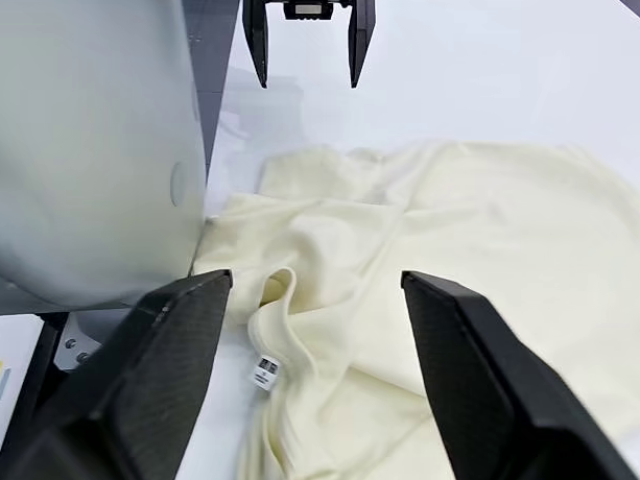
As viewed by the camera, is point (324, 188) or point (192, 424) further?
point (324, 188)

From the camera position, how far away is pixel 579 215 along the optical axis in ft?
0.96

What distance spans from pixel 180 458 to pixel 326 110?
34.3 centimetres

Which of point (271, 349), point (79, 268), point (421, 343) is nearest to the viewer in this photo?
point (421, 343)

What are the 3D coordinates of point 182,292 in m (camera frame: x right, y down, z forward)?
(-0.032, 0.012, 0.074)

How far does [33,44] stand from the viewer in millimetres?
88

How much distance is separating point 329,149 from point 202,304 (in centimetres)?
25.4

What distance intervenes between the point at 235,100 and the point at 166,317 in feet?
1.11

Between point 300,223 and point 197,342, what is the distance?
167 millimetres

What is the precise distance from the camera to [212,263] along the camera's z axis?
0.735 feet

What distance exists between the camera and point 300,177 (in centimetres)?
29.1

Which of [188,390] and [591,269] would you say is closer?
[188,390]

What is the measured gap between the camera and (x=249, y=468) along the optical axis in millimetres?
160

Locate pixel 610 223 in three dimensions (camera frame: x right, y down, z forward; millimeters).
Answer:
(264, -14, 289)

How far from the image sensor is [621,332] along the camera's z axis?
0.747 ft

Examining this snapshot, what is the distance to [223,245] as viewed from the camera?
23.4cm

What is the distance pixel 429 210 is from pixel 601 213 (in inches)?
6.55

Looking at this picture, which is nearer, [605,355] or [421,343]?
[421,343]

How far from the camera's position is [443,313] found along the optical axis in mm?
73

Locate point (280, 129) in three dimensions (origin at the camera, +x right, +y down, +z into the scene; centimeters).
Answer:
(-4.0, -11.2, 33.0)

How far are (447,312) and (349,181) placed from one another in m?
0.23

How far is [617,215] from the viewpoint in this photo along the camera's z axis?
0.971ft

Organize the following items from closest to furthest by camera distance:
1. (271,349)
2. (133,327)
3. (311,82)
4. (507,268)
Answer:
(133,327), (271,349), (507,268), (311,82)
